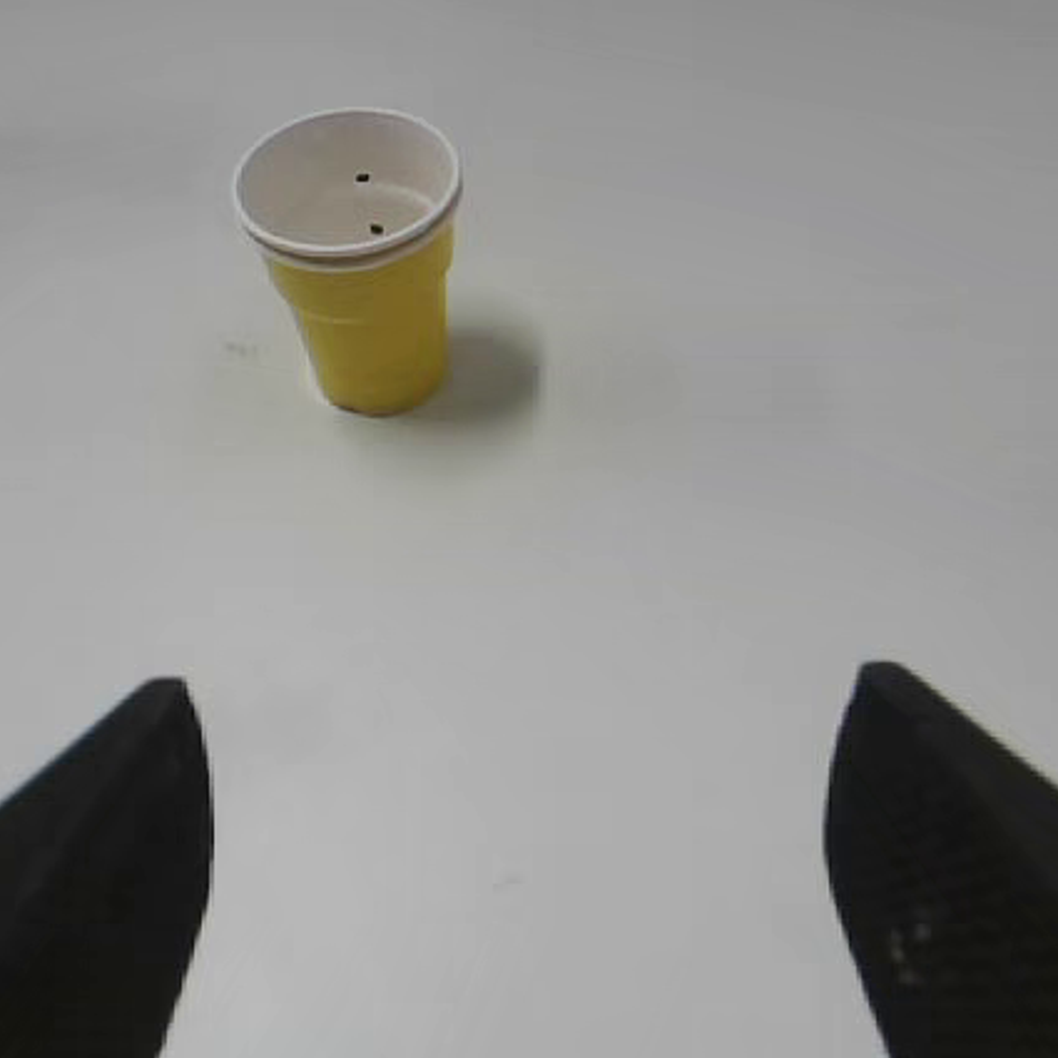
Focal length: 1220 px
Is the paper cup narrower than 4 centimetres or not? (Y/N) N
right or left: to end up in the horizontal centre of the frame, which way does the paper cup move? right
